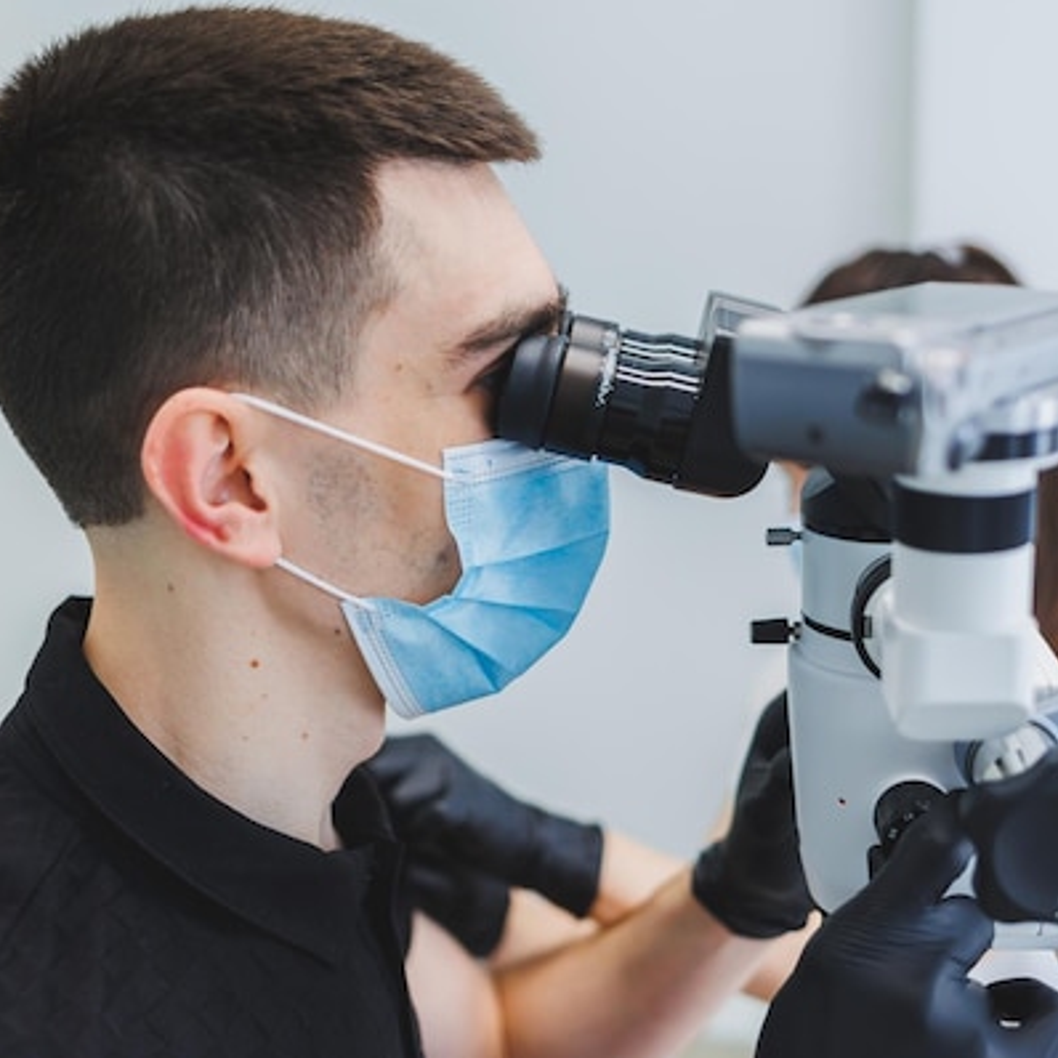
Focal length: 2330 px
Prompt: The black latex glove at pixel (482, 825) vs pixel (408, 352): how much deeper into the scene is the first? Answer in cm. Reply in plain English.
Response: It's 20.5 cm farther away.

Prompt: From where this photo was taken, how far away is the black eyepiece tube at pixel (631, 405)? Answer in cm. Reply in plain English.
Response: 86.0 cm or so.

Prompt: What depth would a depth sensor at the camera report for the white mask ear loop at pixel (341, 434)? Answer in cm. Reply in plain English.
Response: That's 86.5 cm.

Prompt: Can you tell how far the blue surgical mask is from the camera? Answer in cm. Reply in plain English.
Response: The blue surgical mask sits about 90.8 cm away.

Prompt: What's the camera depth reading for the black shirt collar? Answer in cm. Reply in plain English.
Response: About 86.1 cm.

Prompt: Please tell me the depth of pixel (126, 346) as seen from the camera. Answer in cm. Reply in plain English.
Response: 85.5 cm.

